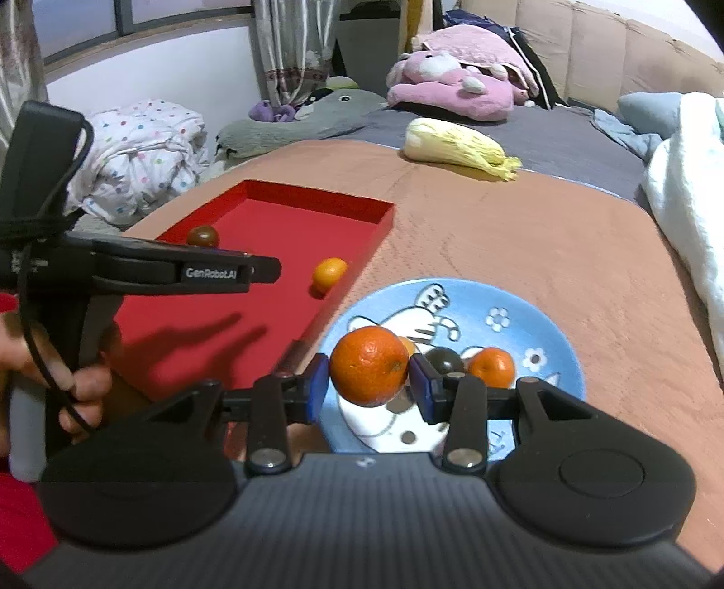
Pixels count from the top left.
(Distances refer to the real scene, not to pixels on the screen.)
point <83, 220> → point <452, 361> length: 98.1 cm
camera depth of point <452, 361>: 22.7 cm
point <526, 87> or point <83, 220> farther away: point <526, 87>
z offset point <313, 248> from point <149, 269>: 27.2 cm
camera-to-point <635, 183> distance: 57.5 cm
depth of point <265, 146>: 100.3 cm
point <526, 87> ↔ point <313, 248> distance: 112.9 cm
